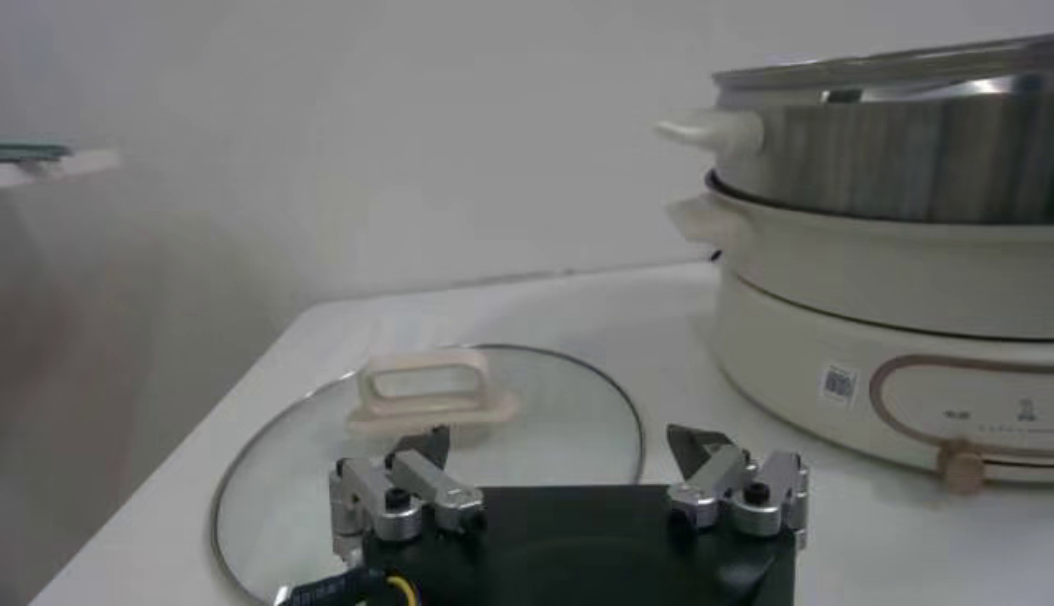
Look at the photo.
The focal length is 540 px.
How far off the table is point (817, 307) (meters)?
It's 0.092 metres up.

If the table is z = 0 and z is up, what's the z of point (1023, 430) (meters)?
Its height is 0.046 metres.

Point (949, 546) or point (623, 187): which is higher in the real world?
Point (623, 187) is higher.

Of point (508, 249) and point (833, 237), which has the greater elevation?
Point (833, 237) is higher.

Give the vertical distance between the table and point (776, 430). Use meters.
Its height is 0.000 metres.

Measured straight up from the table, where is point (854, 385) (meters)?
Its height is 0.054 metres.

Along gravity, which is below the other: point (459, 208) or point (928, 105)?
It's point (459, 208).

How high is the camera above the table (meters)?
It's 0.228 metres up.

